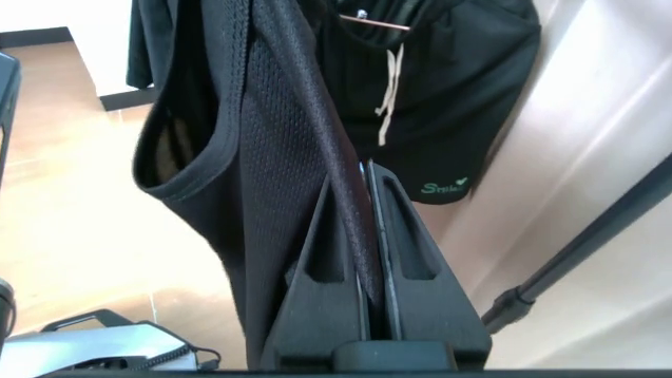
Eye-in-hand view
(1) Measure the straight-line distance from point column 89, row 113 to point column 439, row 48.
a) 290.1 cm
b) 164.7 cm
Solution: b
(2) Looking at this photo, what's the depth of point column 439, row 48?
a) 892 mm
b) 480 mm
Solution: b
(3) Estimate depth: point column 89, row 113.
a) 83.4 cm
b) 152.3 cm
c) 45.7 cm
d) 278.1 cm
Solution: b
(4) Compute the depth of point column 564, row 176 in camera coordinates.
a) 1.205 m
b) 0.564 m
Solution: b
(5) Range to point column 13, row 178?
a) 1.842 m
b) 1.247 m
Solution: b
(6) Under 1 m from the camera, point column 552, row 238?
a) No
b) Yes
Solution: b
